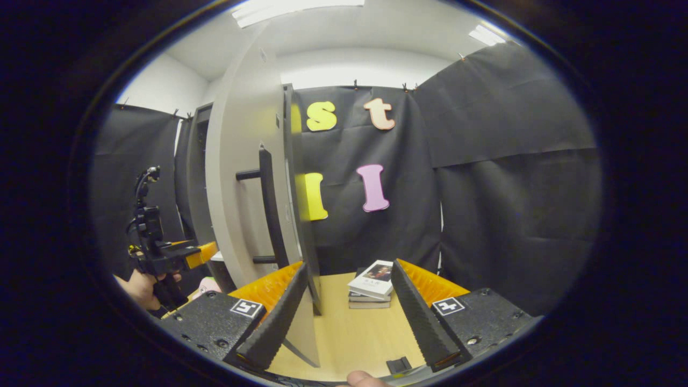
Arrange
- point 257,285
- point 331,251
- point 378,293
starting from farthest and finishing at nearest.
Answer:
point 331,251 → point 378,293 → point 257,285

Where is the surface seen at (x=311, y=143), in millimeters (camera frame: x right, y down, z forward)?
(-224, -400, 1070)

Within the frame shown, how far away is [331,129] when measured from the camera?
3.552 feet

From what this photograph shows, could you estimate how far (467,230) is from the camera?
0.810m

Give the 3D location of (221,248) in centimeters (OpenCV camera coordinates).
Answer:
(-10.5, 4.9, 11.4)

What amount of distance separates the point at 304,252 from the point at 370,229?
2.033 feet

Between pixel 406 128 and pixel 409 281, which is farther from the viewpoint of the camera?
pixel 406 128

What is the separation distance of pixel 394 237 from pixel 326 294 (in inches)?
22.63

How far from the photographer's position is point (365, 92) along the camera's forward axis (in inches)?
43.57

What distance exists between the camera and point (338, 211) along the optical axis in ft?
3.348

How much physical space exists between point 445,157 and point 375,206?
22.53 inches

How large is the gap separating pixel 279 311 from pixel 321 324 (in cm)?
60.4

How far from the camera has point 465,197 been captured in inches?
32.26

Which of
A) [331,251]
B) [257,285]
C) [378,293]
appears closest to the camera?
[257,285]

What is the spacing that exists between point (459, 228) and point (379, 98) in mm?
1177

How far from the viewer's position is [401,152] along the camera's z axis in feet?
3.558

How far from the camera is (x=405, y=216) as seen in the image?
41.10 inches

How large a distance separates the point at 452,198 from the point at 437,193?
0.442 feet

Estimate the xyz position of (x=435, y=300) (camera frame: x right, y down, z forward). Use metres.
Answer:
(0.054, 0.070, 0.076)

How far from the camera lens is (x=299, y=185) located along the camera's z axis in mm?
519

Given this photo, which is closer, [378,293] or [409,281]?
[409,281]

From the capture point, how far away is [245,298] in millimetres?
76
